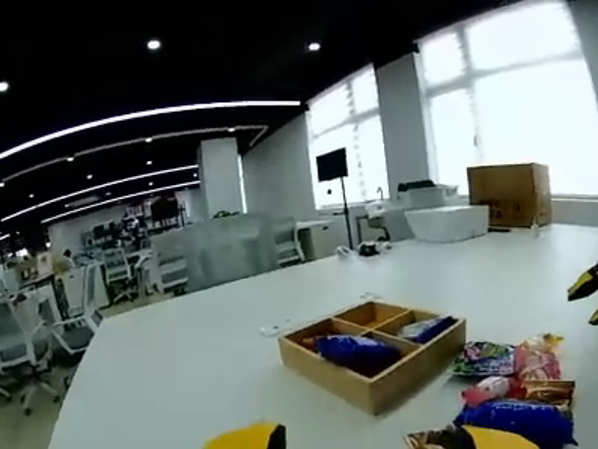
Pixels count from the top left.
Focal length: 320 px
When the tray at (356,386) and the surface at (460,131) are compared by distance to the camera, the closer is the tray at (356,386).
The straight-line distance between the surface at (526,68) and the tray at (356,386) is 277 cm.
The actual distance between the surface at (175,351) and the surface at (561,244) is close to 134 cm.
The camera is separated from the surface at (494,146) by 230 cm.
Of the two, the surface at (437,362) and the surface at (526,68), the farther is the surface at (526,68).
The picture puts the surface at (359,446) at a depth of 25 cm.
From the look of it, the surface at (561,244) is 93 cm from the camera.
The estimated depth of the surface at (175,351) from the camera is 57 cm.
